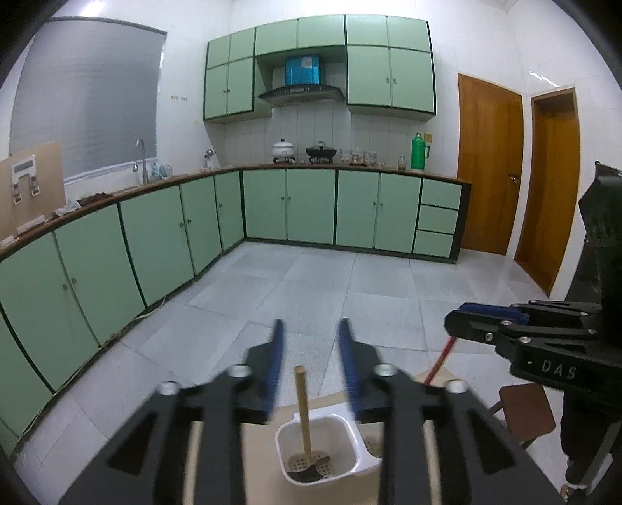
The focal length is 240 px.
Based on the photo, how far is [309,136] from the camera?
231.3 cm

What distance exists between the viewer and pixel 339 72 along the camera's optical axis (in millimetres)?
1916

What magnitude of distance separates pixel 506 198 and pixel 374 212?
1711mm

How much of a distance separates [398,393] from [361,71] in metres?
2.308

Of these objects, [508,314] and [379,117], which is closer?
[508,314]

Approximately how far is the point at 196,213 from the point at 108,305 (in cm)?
95.0

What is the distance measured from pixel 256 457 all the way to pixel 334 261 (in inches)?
71.95

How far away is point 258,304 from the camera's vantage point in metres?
1.466

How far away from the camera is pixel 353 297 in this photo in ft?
5.057

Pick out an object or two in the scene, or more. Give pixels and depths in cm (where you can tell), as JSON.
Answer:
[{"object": "wooden-handled utensil", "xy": [302, 408]}, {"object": "white perforated utensil holder", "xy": [317, 451]}, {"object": "brown chair seat", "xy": [525, 416]}, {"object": "light wooden table", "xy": [257, 447], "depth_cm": 26.5}]

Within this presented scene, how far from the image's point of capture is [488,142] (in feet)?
5.873

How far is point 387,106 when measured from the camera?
1648 mm

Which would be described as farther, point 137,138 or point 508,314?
point 137,138

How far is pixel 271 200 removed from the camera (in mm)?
2206

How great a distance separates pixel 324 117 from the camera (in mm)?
2187

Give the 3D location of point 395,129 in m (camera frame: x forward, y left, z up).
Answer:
(2.061, -0.874, 1.382)

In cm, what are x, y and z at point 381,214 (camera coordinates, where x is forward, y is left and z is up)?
(198.7, -61.2, 43.5)

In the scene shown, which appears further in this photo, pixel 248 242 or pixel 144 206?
pixel 248 242
